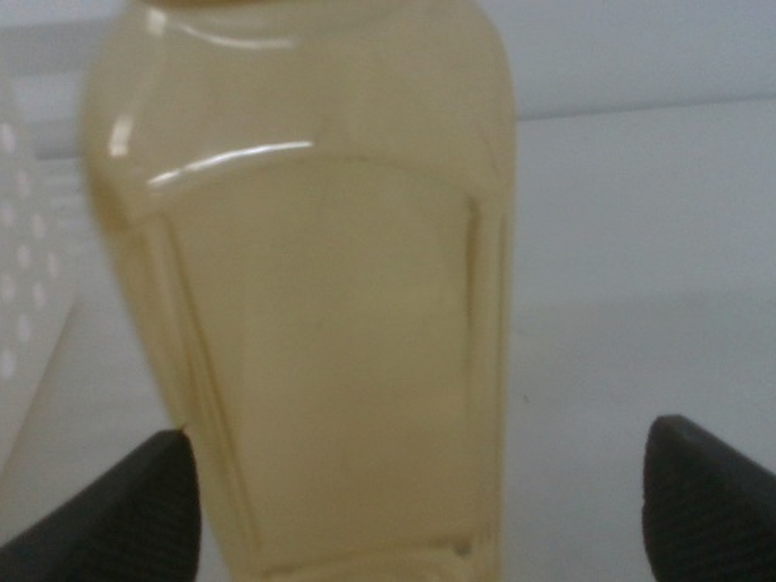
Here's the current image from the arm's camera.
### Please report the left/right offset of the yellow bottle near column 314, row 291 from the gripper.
Left: 0.035m

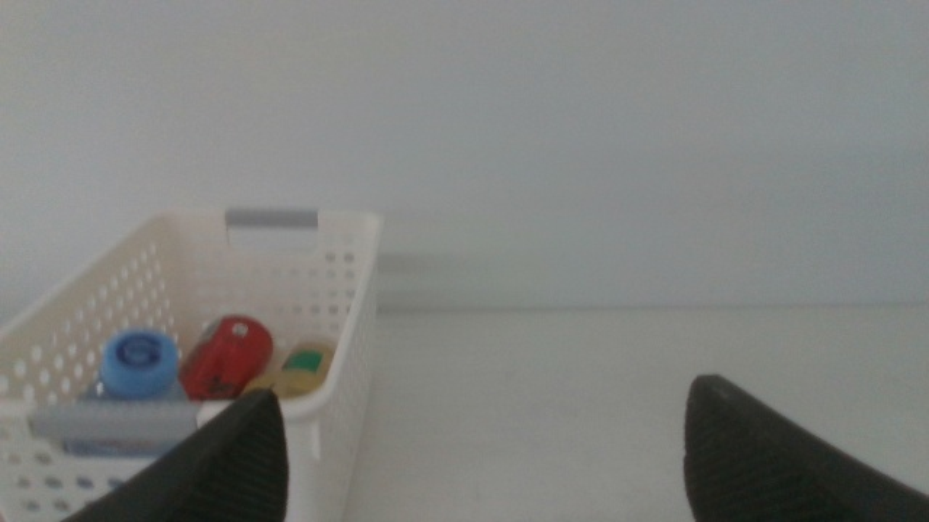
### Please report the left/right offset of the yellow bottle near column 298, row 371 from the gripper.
Left: 0.122m

